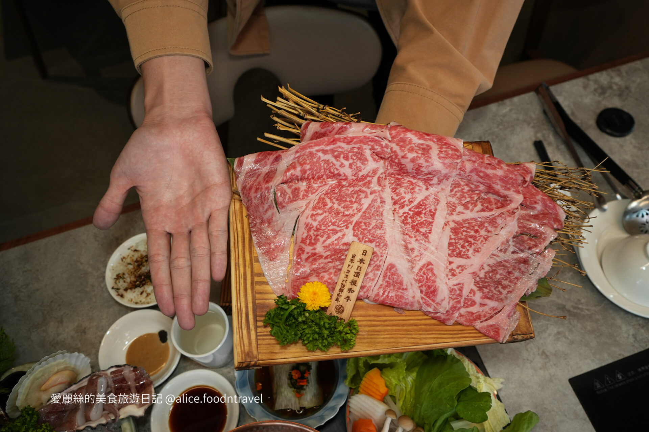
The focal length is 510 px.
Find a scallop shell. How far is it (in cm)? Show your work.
Location: (41, 376)
Edges: (6, 407), (83, 355)
Span in the image = sqrt((83 - 6)^2 + (407 - 355)^2) = 93 px
Actual span ≈ 11.3 cm
Distance = focal length * actual span / span in the image = 510 * 11.3 / 93 = 62.0 cm
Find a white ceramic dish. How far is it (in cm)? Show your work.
Location: (308, 420)
Edges: (239, 394), (346, 399)
Span in the image = sqrt((346 - 239)^2 + (399 - 394)^2) = 107 px
Actual span ≈ 13.2 cm
Distance = focal length * actual span / span in the image = 510 * 13.2 / 107 = 62.9 cm
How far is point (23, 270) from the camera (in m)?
0.772
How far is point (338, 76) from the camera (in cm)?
93.2
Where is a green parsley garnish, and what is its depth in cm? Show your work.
Location: (309, 326)
Edges: (266, 314), (356, 338)
Span in the image = sqrt((356 - 266)^2 + (338 - 314)^2) = 93 px
Actual span ≈ 10.8 cm
Distance = focal length * actual span / span in the image = 510 * 10.8 / 93 = 59.2 cm
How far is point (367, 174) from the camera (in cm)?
63.3
